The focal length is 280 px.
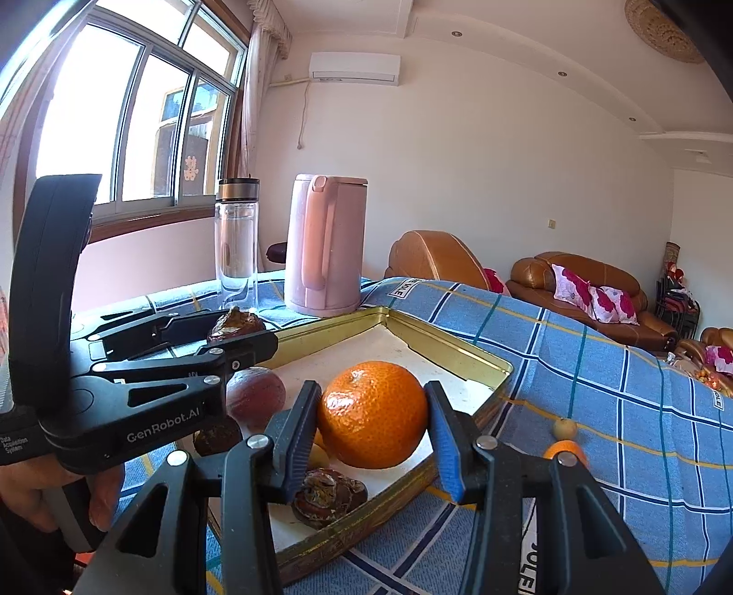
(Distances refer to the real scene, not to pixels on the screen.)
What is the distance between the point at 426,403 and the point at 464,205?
2.593 m

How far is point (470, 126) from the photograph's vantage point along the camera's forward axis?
203.6 centimetres

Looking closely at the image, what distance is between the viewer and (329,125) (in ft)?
6.785

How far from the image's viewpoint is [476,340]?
1.198 feet

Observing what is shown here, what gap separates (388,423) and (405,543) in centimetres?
11.5

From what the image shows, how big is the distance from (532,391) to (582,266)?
281.1cm

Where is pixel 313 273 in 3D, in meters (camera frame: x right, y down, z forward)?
(-0.077, -0.057, 0.378)

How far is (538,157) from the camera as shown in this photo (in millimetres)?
2092

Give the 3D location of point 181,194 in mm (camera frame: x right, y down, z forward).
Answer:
(-1167, -747, 1335)

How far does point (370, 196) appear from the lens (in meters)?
2.327

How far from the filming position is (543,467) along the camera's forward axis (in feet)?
0.206

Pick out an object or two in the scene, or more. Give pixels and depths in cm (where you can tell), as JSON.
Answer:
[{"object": "tangerine", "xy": [374, 414], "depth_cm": 9.3}, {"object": "window", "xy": [138, 119]}]

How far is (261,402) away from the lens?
7.66 inches

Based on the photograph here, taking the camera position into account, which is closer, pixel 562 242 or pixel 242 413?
pixel 242 413

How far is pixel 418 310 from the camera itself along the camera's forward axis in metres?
0.440

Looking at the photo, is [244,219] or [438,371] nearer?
[438,371]

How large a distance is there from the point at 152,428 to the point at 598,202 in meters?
3.609
